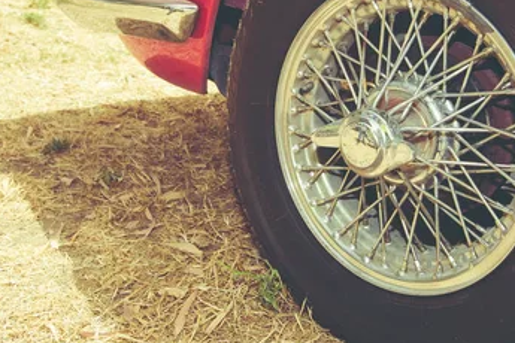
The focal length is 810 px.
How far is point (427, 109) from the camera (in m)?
1.005
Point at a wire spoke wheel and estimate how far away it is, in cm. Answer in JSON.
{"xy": [409, 136], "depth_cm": 100.2}
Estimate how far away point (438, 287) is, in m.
0.948
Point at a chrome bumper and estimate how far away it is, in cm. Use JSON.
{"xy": [130, 12], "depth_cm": 131.3}
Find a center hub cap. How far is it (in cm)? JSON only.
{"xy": [370, 143], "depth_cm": 98.3}
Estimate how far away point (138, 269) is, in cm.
124.0
